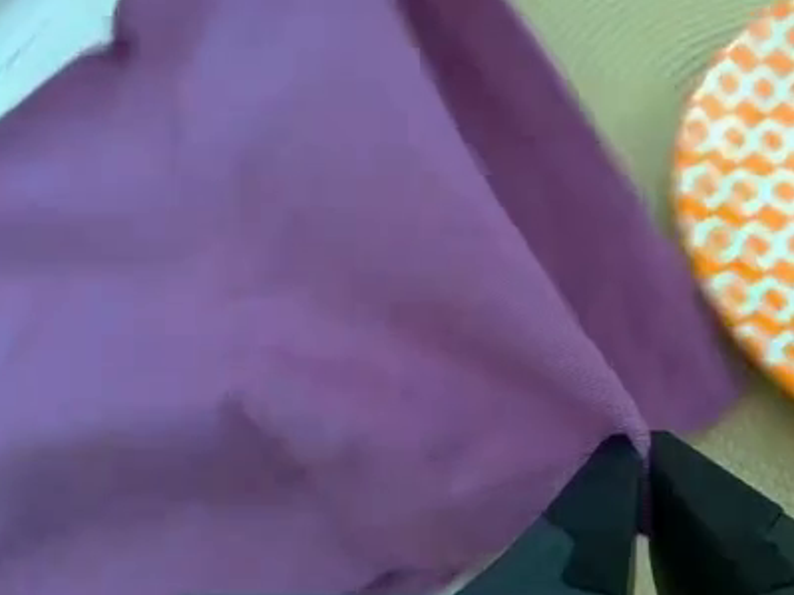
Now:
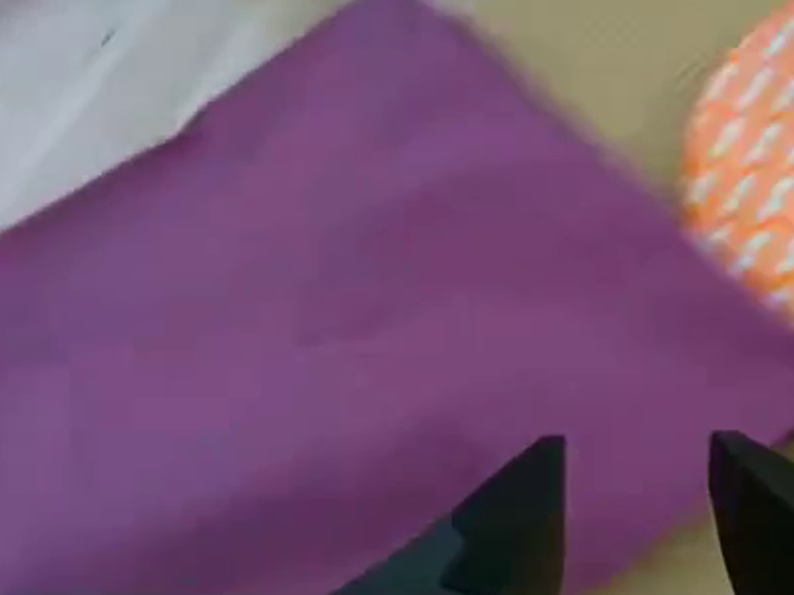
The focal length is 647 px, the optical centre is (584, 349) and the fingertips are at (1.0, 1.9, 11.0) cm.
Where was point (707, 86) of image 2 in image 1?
[702, 81]
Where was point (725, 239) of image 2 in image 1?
[713, 230]
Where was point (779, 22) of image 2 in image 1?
[773, 22]
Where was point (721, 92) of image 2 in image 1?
[715, 87]
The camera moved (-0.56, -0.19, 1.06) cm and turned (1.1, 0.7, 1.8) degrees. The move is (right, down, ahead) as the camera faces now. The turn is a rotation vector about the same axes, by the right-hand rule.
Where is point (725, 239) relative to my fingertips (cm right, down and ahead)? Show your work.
Same point in image 1: (713, 230)
Lens distortion: small
Corrected for the turn = (713, 230) rotated by (-1.1, -0.7, -1.8) degrees = (701, 239)
Shift in x = 701 - 725 = -24 px
Pixels from centre = 701 - 584 = 117 px
Depth = (focal length × move right - pixels from centre × move ahead) / shift = (647 × (-0.56) - 117 × 1.06) / (-24) = (-362.32 - 124.02) / (-24) = -486.34 / (-24) = 20.3 cm
Right of the camera = (x - centre x) × depth / focal length = (725 - 584) × 20.3 / 647 = 4.4 cm
Down from the camera = (y - centre y) × depth / focal length = (239 - 349) × 20.3 / 647 = -3.5 cm
From the fingertips = (right, down, depth) - fingertips = (4.4, -3.5, 20.3) - (1.0, 1.9, 11.0) = (3.4, -5.4, 9.3) cm
Between the fingers? no
